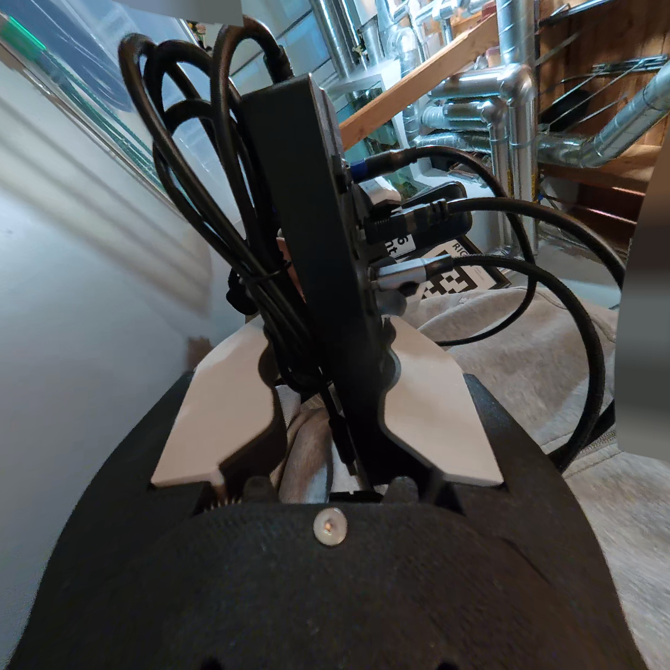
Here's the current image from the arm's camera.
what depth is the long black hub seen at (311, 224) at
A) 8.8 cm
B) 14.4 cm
A
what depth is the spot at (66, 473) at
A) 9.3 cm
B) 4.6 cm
A
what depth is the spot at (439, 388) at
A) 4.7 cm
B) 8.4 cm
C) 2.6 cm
B
